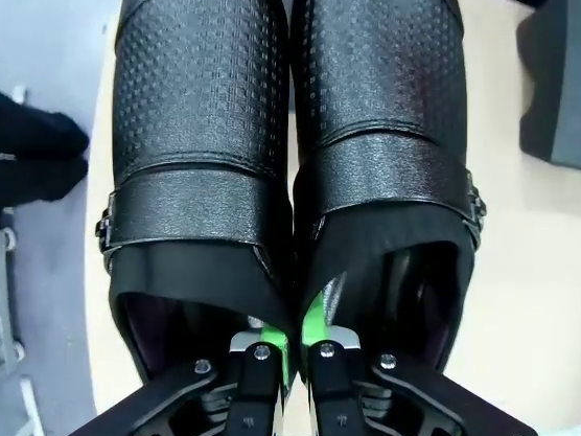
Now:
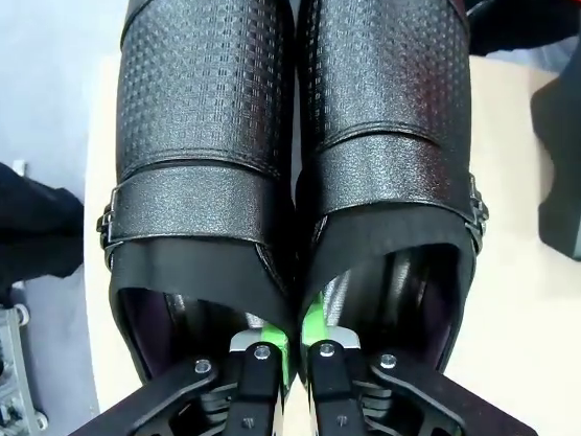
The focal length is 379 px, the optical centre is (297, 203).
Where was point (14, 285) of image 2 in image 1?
[3, 210]
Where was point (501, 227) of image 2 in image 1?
[484, 132]
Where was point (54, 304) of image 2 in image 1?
[42, 230]
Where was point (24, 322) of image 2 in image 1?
[11, 247]
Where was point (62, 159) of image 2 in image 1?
[63, 86]
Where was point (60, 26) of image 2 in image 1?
out of view
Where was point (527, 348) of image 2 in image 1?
[505, 254]
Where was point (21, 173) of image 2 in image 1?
[20, 99]
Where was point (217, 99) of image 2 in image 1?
moved
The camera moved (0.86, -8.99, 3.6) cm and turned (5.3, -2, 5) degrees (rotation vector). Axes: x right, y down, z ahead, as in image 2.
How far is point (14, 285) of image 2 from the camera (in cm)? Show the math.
Match in image 1: (3, 210)
Lens distortion: too large to triangulate
Estimated depth: about 123.9 cm
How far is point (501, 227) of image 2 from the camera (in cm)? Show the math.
Match in image 1: (484, 132)
Lens distortion: too large to triangulate
Estimated depth: about 36.0 cm
